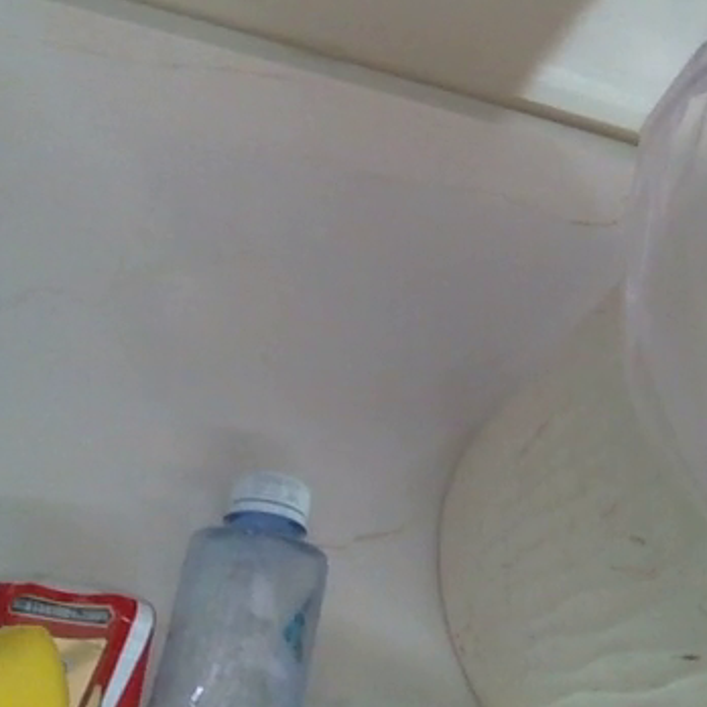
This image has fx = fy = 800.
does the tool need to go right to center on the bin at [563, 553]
Yes.

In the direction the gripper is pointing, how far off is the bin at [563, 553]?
Around 153 mm.

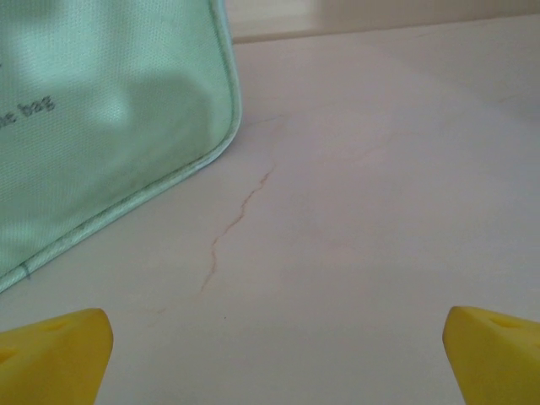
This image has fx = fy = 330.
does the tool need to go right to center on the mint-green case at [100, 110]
No.

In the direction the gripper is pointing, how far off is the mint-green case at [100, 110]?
Around 107 mm.

